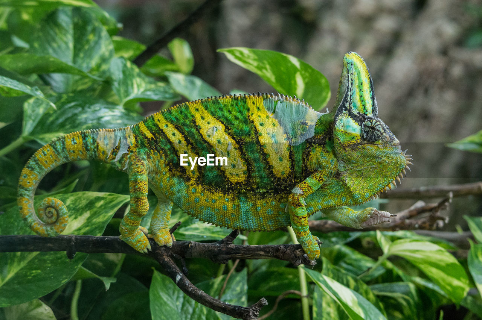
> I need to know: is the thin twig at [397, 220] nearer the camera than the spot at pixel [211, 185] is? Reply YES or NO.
NO
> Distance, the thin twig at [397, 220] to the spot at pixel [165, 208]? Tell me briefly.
I get 20.7 centimeters.
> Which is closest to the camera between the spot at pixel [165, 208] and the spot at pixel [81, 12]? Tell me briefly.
The spot at pixel [165, 208] is closer to the camera.
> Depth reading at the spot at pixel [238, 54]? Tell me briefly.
Looks like 40.8 centimeters.
